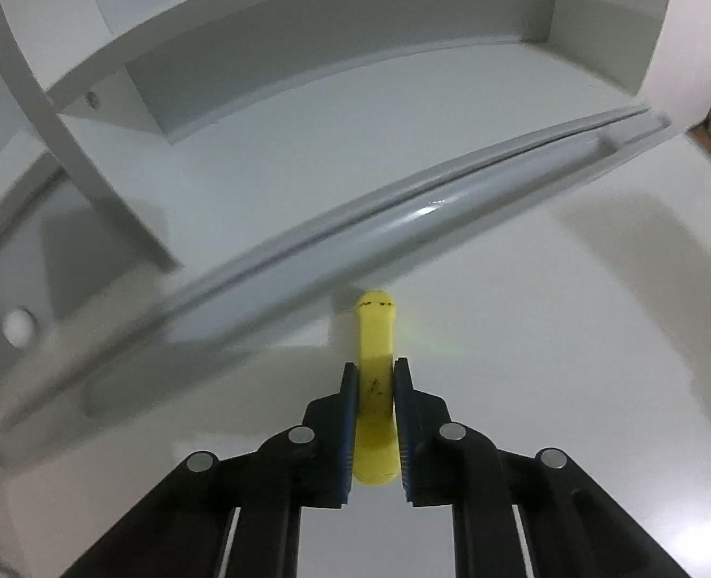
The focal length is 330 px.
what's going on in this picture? a black two-fingered gripper is around a small yellow stick-like object above a white surface, with a long grey grooved rail and some white shelving behind it.
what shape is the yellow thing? it's a long, thin bar with rounded ends.
At what distance from the camera does pixel (508, 213) appear? 16.1 cm
pixel (354, 163) further than 12 cm from cam
(Y/N) Y
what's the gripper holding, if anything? a small yellow stick-like object
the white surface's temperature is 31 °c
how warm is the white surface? 31 °c
Which of the two, the grey pen-tray rail at (423, 209) or pixel (353, 114), is further from the camera? pixel (353, 114)
